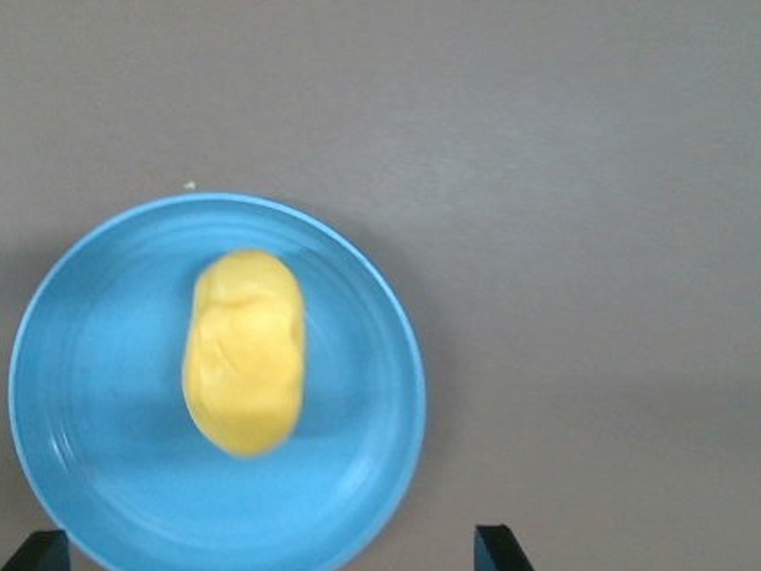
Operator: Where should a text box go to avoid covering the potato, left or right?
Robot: right
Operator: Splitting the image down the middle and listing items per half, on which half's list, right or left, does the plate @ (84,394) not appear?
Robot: right
